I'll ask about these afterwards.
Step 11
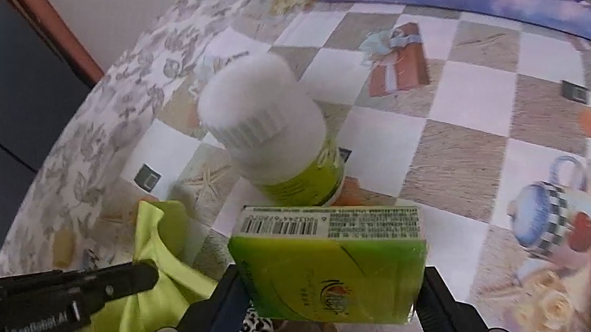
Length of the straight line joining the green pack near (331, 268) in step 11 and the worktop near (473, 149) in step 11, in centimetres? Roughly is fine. 15
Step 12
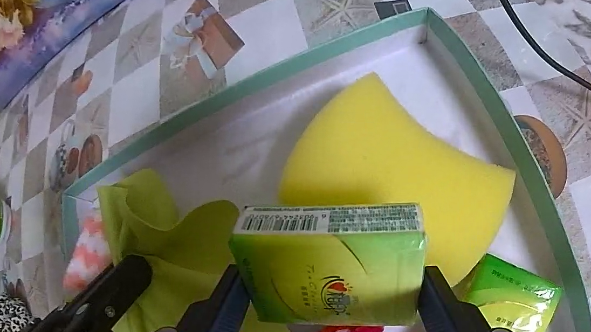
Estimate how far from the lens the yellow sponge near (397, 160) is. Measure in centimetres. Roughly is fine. 14
